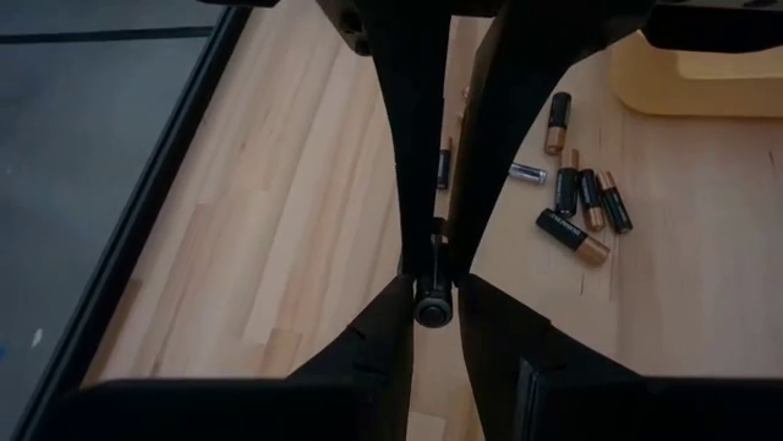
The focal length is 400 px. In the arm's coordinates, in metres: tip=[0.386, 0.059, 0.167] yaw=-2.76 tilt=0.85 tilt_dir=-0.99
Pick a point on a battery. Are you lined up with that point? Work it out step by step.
Battery: pixel (431, 300)
Where the gripper would land if it went straight down: (431, 293)
Offset right in the picture ≈ 0.002 m
Offset up in the picture ≈ -0.004 m
Picture right, in the arm's axes = (cos(yaw), sin(yaw)) = (cos(-2.76), sin(-2.76)) = (-0.928, -0.372)
Picture up, in the arm's axes = (-sin(yaw), cos(yaw)) = (0.372, -0.928)
Move = offset right * picture right + offset up * picture up = 0.002 * (-0.928, -0.372) + (-0.004) * (0.372, -0.928) = (-0.003, 0.003) m
New position = tip + move = (0.386, 0.059) + (-0.003, 0.003) = (0.383, 0.062) m
Distance to move = sqrt((-0.003)^2 + 0.003^2) = 0.004 m
Lined up (within 0.02 m)? 0.004 < 0.02, so yes
